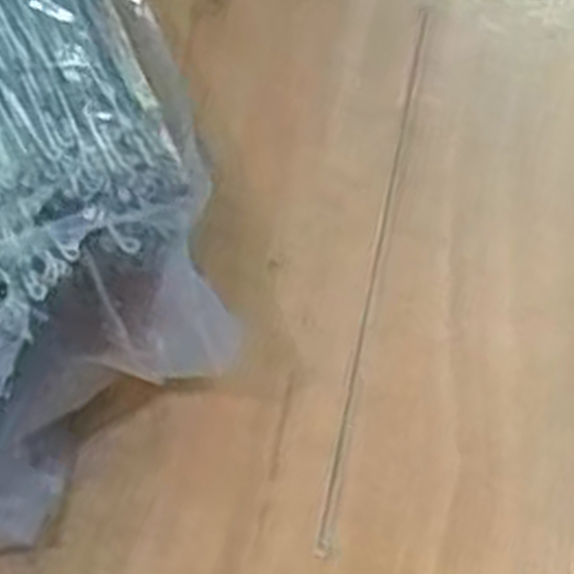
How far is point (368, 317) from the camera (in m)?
0.30
